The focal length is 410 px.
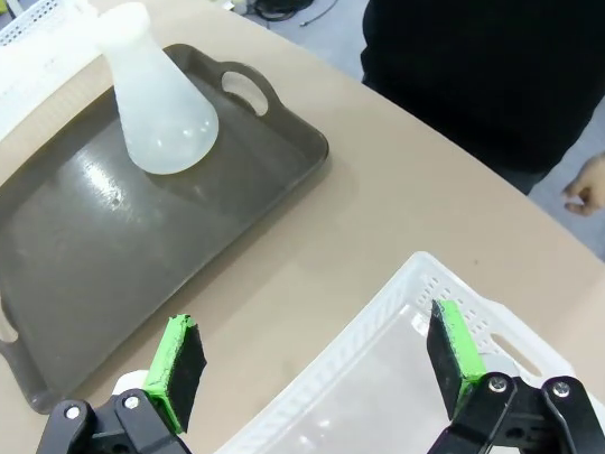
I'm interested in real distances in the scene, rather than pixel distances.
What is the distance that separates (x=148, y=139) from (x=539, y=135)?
439mm

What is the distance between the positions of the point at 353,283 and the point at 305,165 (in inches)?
5.09

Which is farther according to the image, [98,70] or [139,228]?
[98,70]

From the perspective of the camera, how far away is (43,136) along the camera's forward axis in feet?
1.551

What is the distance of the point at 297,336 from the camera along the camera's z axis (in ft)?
1.100

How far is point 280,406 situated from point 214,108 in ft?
1.111

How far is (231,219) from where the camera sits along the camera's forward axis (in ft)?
1.262

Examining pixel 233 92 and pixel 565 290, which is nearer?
pixel 565 290

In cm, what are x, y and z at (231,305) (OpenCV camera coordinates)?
(-6.3, 7.0, 35.2)

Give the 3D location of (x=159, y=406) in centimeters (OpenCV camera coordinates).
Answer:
(-4.0, 5.0, 10.1)

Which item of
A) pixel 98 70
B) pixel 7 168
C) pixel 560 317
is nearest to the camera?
pixel 560 317

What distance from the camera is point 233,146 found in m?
0.422

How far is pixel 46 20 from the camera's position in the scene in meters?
0.567

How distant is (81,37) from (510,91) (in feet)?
1.876

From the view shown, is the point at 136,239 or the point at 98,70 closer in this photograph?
the point at 136,239

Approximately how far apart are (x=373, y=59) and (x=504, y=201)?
27.2 cm

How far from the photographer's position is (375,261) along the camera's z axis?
35.8 centimetres

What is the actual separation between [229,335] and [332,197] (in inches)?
6.34

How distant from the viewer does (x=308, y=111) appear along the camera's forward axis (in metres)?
0.439

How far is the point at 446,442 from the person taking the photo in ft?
0.245

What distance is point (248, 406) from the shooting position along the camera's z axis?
0.312 meters

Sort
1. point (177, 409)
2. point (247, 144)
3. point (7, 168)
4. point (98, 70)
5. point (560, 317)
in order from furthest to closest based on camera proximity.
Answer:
point (98, 70) → point (7, 168) → point (247, 144) → point (560, 317) → point (177, 409)

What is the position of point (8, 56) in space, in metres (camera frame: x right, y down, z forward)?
(-0.472, -0.272, 0.487)
